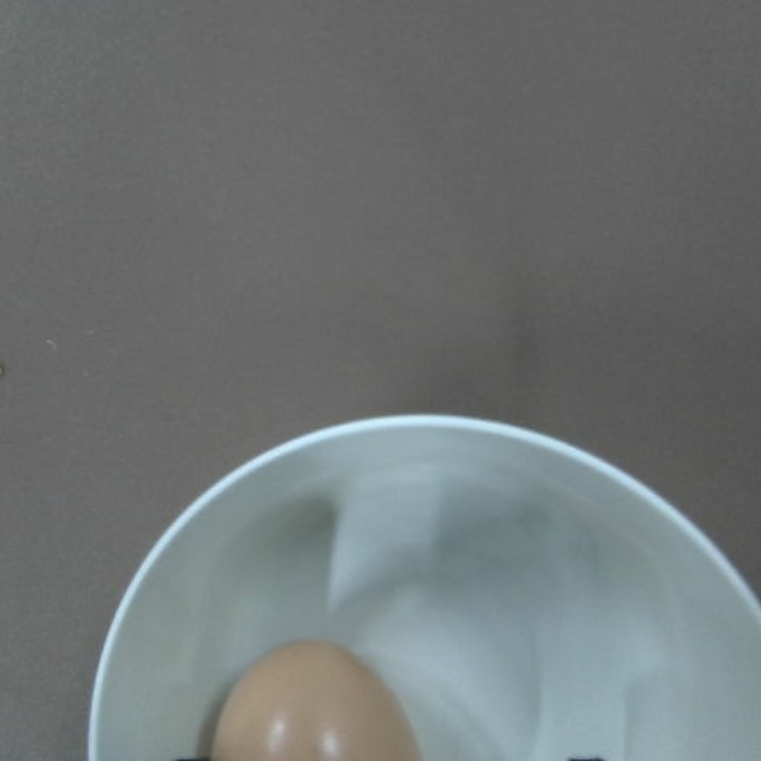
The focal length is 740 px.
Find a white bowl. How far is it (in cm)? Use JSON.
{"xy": [493, 573], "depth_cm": 16.5}
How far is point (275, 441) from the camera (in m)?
0.179
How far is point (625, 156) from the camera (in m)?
0.168
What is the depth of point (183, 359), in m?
0.183
